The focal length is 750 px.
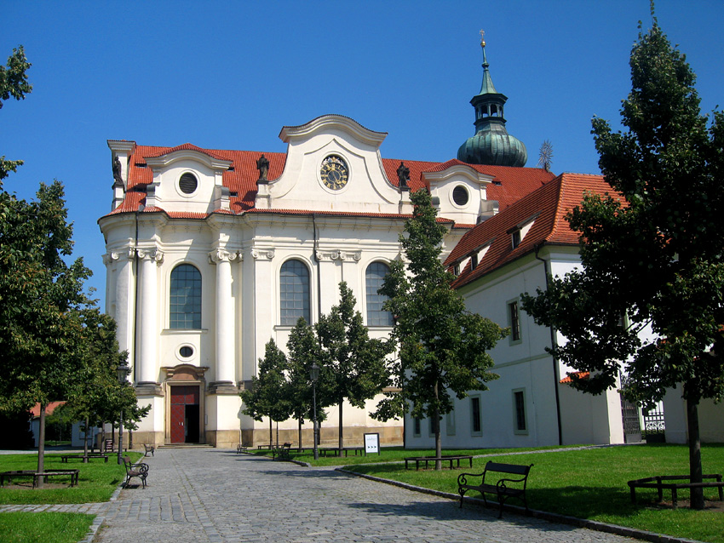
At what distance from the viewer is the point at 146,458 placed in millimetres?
36406

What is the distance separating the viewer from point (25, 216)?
13.8m

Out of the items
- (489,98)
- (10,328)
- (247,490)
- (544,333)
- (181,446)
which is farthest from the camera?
(489,98)

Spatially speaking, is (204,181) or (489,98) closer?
(204,181)

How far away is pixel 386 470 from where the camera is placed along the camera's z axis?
2188 cm

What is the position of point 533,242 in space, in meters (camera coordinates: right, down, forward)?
(6.89, -1.18, 30.03)

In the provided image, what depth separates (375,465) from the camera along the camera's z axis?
23562 millimetres

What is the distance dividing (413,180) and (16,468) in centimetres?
3977

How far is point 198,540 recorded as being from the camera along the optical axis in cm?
1091

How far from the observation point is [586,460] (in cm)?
2009

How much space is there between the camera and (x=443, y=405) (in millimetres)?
22266

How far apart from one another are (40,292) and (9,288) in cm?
202

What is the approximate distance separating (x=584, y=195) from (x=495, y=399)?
20.5 meters

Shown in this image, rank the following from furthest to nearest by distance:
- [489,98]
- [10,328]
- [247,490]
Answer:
[489,98], [247,490], [10,328]

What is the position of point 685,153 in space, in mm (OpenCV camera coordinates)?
(5357, -1955, 12391)

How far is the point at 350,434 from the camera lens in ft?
161

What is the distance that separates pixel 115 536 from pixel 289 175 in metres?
42.1

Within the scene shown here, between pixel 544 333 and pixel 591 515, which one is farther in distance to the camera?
pixel 544 333

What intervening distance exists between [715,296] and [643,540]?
4.05 m

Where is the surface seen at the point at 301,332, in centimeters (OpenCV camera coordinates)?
(-294, 294, 3603)

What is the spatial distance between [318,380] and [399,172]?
26.8 m

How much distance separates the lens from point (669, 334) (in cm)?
1193

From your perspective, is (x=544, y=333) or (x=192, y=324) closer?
(x=544, y=333)
